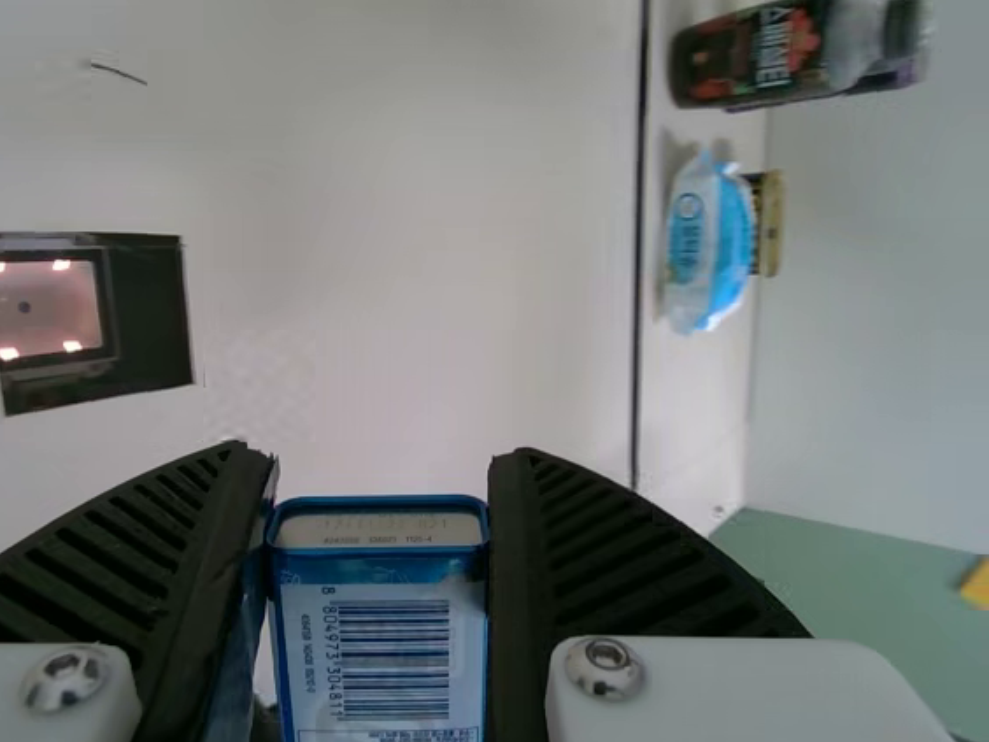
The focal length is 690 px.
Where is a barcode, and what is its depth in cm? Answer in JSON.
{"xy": [395, 641], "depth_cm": 11.1}
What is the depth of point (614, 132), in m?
0.501
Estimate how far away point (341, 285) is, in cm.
33.0
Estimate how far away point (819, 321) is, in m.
0.742
